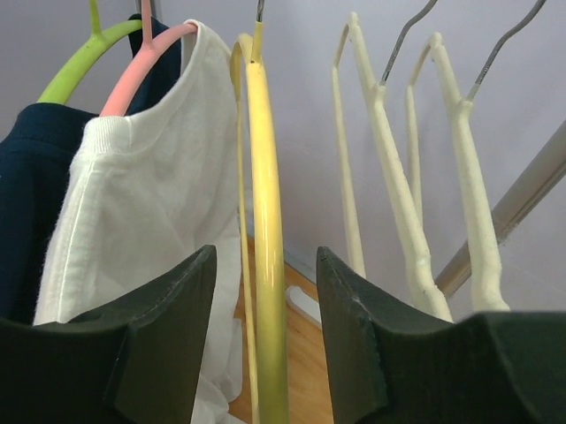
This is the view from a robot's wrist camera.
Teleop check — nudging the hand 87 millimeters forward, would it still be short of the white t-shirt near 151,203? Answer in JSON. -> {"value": false}
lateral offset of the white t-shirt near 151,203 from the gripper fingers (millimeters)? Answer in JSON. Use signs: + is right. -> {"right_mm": -70}
